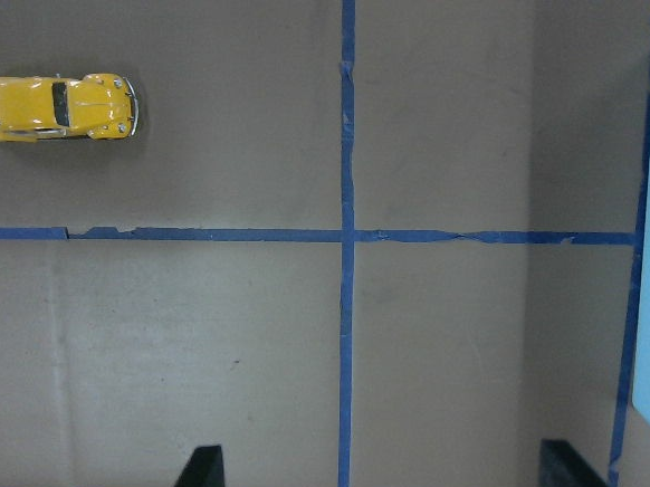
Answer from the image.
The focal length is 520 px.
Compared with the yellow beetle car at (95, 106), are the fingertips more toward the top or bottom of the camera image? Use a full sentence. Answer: The fingertips are nearer the bottom of the camera image than the yellow beetle car at (95, 106).
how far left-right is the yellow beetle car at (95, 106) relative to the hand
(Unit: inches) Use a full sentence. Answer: Measured sideways from the fingers, the position of the yellow beetle car at (95, 106) is 7.6in to the left.
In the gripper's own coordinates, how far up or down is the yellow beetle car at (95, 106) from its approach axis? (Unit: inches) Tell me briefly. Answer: The gripper should go 6.0in up.
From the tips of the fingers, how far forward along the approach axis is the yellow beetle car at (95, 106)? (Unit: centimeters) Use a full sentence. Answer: Along the gripper's pointing direction, the yellow beetle car at (95, 106) lies ahead of the fingertips by 24.2cm.
